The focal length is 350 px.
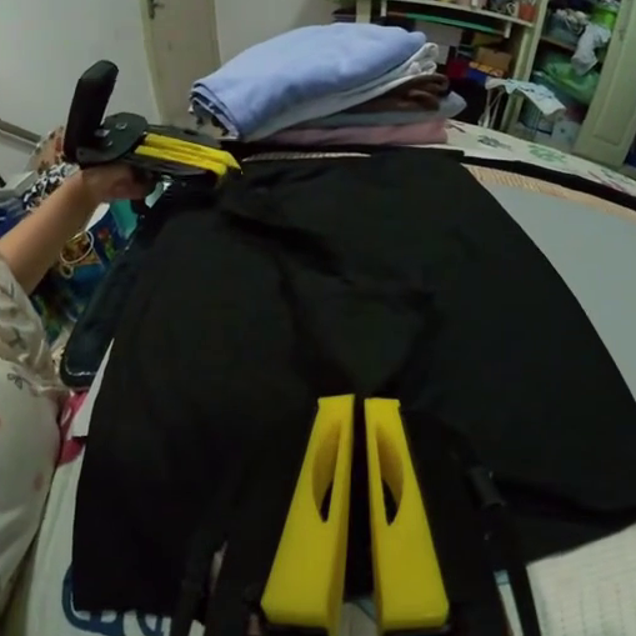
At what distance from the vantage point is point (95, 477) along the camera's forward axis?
236 mm

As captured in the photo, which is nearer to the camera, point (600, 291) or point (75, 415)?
point (75, 415)

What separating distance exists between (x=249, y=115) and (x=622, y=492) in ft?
2.628

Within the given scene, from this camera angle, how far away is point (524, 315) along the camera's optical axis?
35.3 centimetres

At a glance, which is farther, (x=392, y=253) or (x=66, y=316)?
(x=66, y=316)

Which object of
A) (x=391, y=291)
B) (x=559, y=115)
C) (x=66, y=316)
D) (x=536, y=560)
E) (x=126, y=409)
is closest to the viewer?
(x=536, y=560)

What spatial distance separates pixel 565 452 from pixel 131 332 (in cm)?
42.6

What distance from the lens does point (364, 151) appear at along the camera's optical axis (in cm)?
77.8

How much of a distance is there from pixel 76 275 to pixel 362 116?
3.942 ft

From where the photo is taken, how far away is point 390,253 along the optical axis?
42.9 centimetres

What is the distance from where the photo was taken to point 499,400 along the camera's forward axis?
0.287m

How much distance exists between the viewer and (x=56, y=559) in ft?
0.669

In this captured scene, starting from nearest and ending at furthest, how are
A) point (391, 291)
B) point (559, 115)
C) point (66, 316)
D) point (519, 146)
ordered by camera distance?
point (391, 291)
point (519, 146)
point (66, 316)
point (559, 115)

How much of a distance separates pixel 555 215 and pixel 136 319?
2.235 feet

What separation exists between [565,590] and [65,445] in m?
0.448

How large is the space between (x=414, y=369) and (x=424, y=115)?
774 mm

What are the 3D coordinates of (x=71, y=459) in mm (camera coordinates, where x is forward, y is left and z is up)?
(260, 227, -111)

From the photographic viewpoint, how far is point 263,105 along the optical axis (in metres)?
0.651

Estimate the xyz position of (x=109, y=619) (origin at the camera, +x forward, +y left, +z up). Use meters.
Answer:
(0.178, 0.172, -0.213)

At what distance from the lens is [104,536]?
0.677 ft

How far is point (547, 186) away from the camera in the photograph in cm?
67.9

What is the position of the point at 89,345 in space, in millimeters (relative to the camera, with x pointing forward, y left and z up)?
(406, 292, -20)
